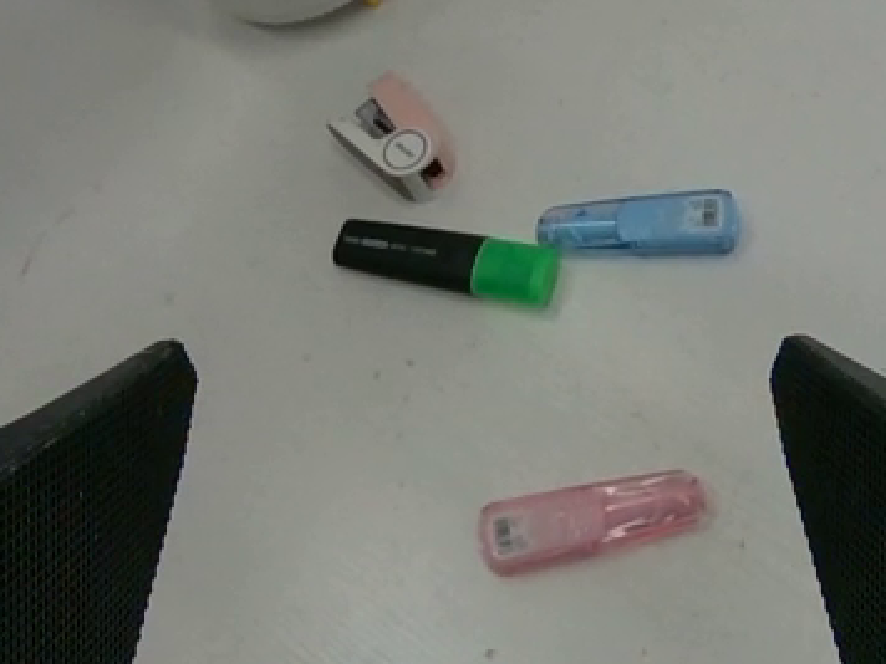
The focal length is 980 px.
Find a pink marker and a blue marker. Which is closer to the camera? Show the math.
Pink marker: pixel (591, 523), depth ≈ 36.1 cm
Blue marker: pixel (640, 225), depth ≈ 40.9 cm
Comparison: 36.1 < 40.9
Closer: pink marker
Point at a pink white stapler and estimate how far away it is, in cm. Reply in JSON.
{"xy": [396, 138], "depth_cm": 45.0}
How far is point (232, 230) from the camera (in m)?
0.49
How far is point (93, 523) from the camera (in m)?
0.11
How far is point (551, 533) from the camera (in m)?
0.36
